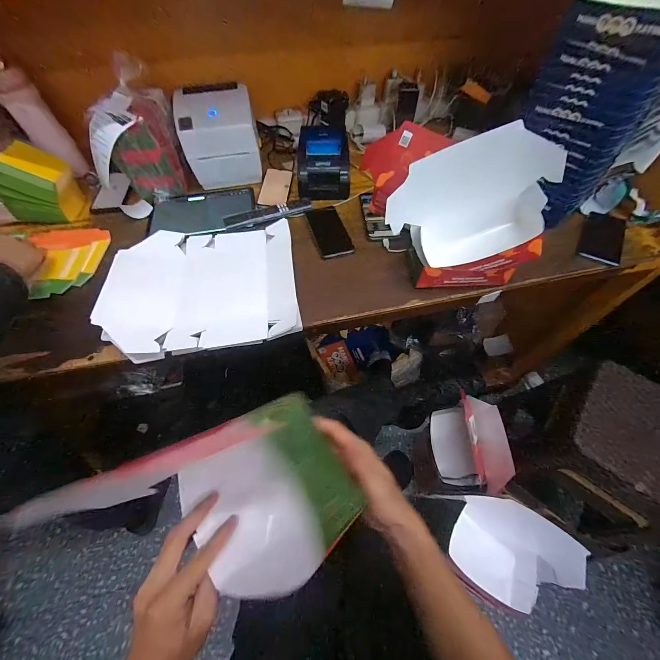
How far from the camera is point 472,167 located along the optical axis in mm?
496

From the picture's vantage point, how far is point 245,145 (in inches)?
27.10

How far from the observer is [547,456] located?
3.485ft

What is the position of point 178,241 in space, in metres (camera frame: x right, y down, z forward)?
(-0.326, -0.190, 0.617)

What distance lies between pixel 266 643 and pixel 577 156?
94.9 centimetres

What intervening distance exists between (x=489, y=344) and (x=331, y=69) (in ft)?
3.748

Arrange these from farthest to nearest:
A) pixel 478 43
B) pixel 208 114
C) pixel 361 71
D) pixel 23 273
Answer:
pixel 361 71 → pixel 478 43 → pixel 208 114 → pixel 23 273

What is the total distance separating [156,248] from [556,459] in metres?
1.386

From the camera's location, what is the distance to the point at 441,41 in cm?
78.0

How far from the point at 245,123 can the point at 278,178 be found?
14.2 cm

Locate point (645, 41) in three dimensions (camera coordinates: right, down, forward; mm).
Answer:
(461, -421, 419)

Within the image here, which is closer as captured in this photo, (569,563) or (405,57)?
(569,563)

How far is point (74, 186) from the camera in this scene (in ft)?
2.297

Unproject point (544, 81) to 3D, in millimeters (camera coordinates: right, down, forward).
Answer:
(393, -456, 527)

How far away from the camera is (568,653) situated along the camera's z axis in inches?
33.58

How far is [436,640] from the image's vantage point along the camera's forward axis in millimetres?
304

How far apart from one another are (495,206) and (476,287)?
0.499 ft

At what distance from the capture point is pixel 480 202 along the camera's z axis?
535 mm

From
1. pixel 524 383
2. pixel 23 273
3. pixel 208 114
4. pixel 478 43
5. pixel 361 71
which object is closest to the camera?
pixel 23 273

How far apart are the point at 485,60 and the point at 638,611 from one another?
1709 mm

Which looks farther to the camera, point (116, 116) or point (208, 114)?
point (208, 114)

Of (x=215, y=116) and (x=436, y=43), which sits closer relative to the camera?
(x=215, y=116)

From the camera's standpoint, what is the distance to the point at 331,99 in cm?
77.1
